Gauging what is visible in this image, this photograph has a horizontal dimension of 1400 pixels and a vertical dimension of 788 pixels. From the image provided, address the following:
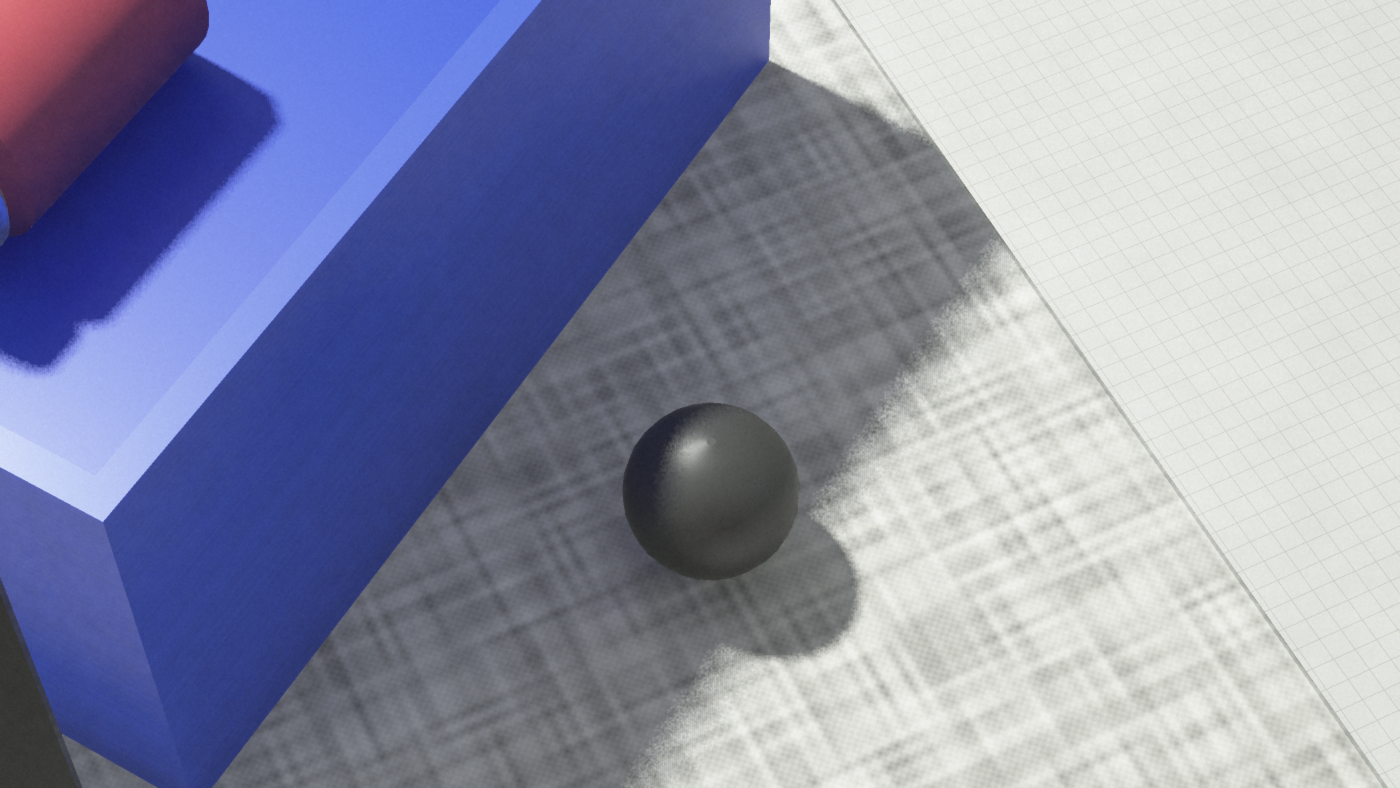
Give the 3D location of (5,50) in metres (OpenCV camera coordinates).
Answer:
(-0.168, -0.083, 0.684)

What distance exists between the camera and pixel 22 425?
0.69 m

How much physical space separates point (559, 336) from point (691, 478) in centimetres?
8.6

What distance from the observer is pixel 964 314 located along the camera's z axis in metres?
0.71

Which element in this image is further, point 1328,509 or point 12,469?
point 1328,509

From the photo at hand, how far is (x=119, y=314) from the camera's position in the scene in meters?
0.71

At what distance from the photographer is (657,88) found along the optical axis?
0.70 m

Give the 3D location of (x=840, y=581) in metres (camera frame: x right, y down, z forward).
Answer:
(0.033, 0.044, 0.668)

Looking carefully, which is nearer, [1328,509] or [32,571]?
[32,571]

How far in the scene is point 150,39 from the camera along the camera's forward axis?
712 mm

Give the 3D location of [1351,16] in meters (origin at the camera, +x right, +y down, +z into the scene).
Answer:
(0.369, -0.214, 1.596)

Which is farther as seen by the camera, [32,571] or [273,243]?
[273,243]

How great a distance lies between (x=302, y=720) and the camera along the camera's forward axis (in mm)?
646

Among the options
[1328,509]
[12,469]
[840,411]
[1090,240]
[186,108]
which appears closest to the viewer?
[12,469]

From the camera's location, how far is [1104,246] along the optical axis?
1.50 m

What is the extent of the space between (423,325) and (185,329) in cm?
10.1

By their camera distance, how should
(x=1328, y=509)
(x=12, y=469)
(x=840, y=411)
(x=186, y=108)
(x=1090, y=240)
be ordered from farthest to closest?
(x=1090, y=240)
(x=1328, y=509)
(x=186, y=108)
(x=840, y=411)
(x=12, y=469)

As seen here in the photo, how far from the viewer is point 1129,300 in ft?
4.86

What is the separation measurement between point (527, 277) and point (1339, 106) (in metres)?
0.98

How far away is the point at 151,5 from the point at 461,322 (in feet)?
0.43

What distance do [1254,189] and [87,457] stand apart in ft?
3.15

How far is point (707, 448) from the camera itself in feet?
2.10

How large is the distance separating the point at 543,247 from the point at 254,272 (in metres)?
0.09
